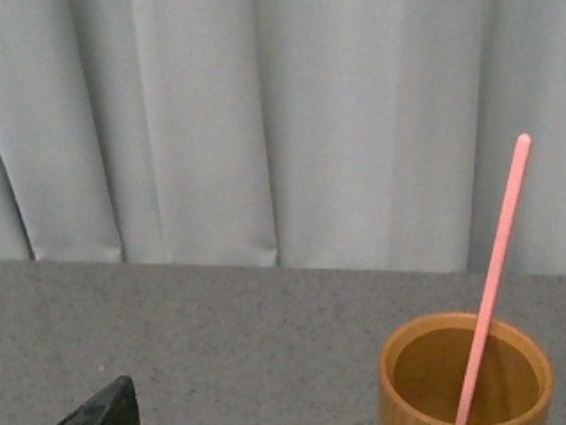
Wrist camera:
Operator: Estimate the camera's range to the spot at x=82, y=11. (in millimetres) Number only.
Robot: 576
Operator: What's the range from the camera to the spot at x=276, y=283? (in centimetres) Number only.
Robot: 61.6
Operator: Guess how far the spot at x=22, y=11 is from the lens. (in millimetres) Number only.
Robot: 544
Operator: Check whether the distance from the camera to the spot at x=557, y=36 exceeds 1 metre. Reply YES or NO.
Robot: NO
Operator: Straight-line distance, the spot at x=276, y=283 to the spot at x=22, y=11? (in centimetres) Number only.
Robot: 28.8
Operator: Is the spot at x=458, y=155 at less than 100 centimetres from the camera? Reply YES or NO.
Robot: YES
